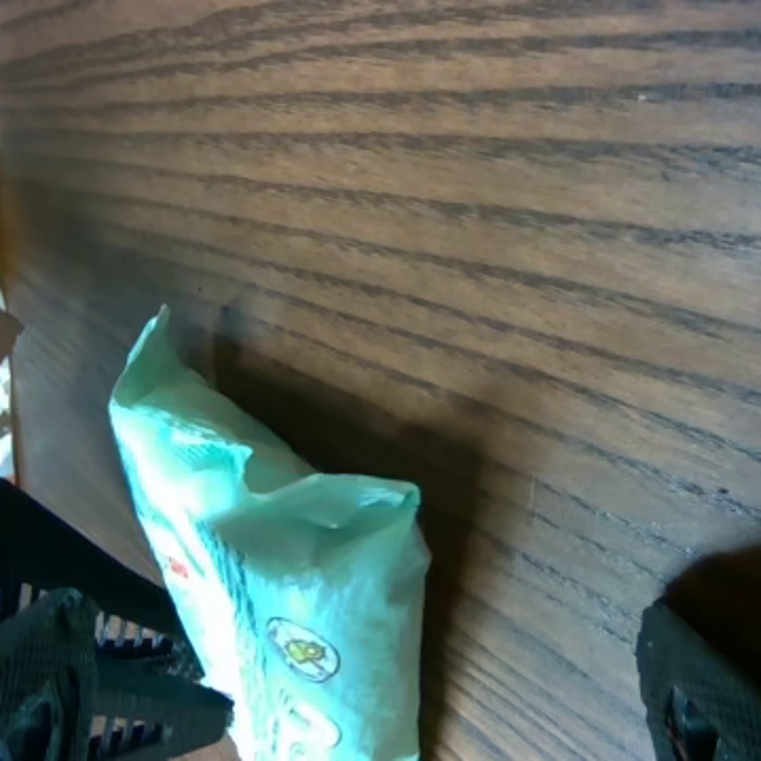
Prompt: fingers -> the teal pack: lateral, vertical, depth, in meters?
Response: Left: 0.015 metres; up: 0.002 metres; forward: 0.014 metres

